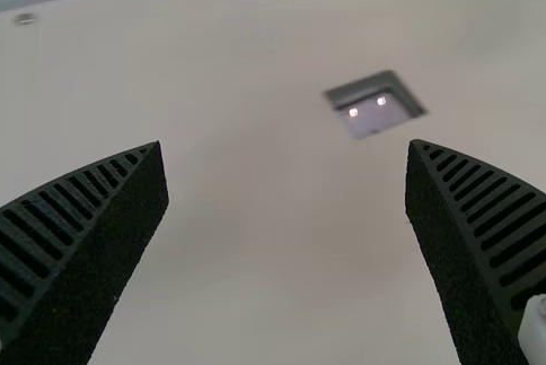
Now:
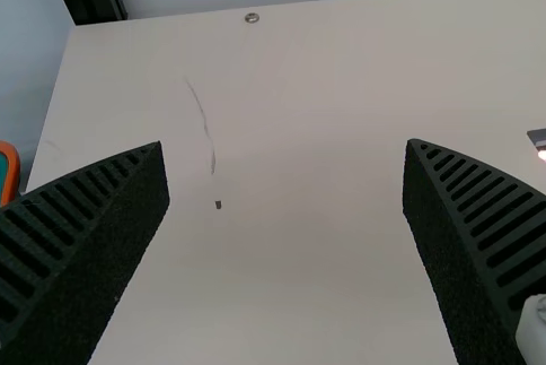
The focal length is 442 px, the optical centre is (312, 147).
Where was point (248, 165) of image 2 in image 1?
[25, 189]
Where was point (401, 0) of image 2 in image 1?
out of view
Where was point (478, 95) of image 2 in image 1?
[278, 63]
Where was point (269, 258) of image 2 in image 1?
hidden
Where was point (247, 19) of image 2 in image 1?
[19, 22]
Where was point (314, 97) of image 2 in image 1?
[100, 98]
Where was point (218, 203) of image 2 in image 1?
out of view
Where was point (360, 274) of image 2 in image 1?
[156, 279]
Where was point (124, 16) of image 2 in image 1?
out of view
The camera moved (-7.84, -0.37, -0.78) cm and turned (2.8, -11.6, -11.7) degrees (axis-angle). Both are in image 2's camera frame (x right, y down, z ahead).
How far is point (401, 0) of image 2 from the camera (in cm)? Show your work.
In image 1: out of view, so can't triangulate
Estimated depth ≈ 43.6 cm
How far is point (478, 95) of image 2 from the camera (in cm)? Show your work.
In image 1: (278, 63)
Lens distortion: small
With the camera's turn undone = (278, 63) rotated by (-2.8, 11.6, 11.7) degrees = (383, 88)
Parallax in x = 383 - 478 = -95 px
Pixels from centre = 383 - 312 = 71 px
Depth = (focal length * move right - pixels from centre * move ahead) / parallax = (442 * (-7.84) - 71 * (-0.78)) / (-95) = (-3465.28 - (-55.38)) / (-95) = -3409.9 / (-95) = 35.9 cm
